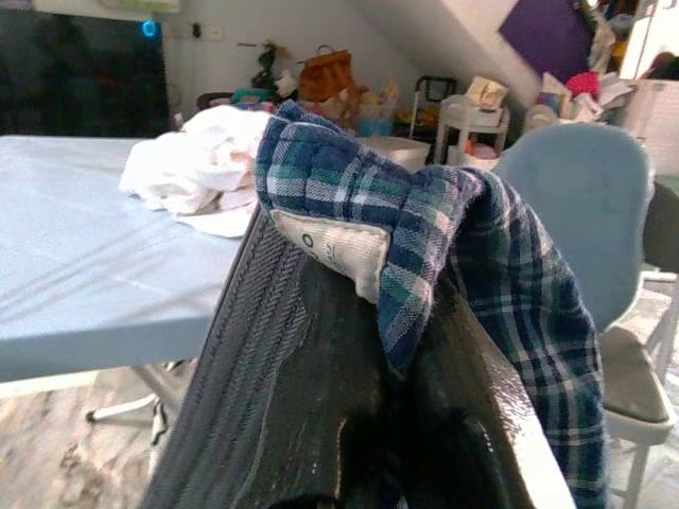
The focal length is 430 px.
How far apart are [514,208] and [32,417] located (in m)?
1.367

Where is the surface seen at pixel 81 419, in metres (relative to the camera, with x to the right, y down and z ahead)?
(-0.664, 0.433, 1.090)

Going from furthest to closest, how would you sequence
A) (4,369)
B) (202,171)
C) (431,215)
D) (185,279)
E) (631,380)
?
(631,380) → (202,171) → (185,279) → (4,369) → (431,215)

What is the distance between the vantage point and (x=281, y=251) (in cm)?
9.4

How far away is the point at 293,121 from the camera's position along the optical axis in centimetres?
8.2

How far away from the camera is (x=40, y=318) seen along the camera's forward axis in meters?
0.315

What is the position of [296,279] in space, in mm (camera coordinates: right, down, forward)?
(-9, 6, 94)

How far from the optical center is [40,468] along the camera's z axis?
96.8 cm

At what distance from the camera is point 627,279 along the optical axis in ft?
2.884

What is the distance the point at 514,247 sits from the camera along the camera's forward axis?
91 millimetres

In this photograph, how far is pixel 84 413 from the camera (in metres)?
1.108

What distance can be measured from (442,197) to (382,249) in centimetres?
1.3

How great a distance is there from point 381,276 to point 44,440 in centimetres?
129.2

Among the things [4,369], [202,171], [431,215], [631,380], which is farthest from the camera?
[631,380]

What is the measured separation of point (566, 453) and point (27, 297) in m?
0.386

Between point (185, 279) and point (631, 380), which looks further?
point (631, 380)

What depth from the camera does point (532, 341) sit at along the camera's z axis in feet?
0.364

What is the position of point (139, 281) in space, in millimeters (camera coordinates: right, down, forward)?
(-176, 27, 374)

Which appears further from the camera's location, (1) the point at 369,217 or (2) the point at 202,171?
(2) the point at 202,171

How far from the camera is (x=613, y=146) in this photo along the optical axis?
89.9 centimetres

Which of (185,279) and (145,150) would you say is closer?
(185,279)

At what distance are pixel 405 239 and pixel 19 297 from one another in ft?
1.263

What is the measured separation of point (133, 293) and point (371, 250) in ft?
1.119
